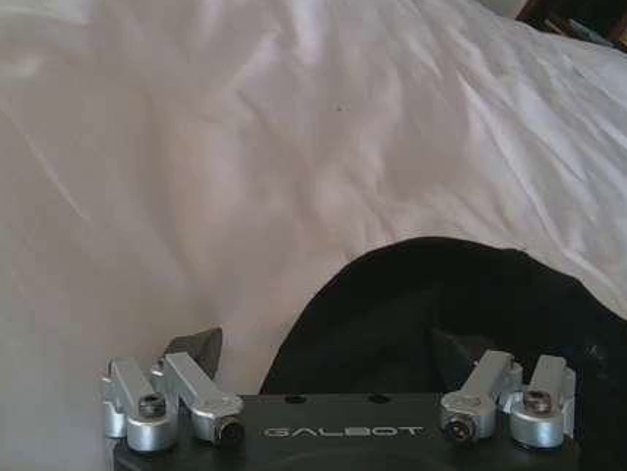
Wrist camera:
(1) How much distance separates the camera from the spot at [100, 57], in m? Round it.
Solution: 0.28 m.
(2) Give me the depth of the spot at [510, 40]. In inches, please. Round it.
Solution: 44 in.
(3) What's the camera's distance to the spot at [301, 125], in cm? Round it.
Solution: 38 cm.
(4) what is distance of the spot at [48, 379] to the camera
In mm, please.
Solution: 153 mm.
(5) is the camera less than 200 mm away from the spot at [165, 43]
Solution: No.
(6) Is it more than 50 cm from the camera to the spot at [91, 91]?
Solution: No.
